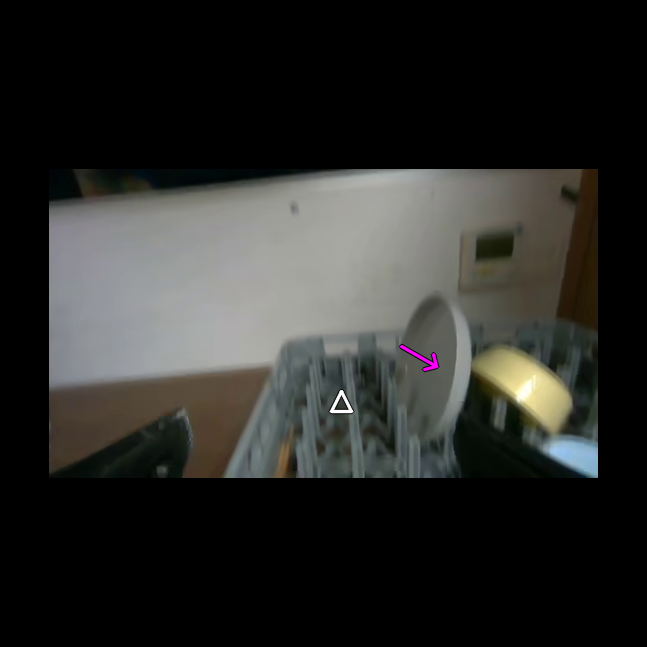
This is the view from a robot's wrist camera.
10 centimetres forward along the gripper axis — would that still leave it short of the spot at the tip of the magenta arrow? yes
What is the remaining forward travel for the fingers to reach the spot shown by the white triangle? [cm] 29.6
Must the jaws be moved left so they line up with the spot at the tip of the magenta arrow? no
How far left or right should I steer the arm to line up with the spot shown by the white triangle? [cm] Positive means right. 3.1
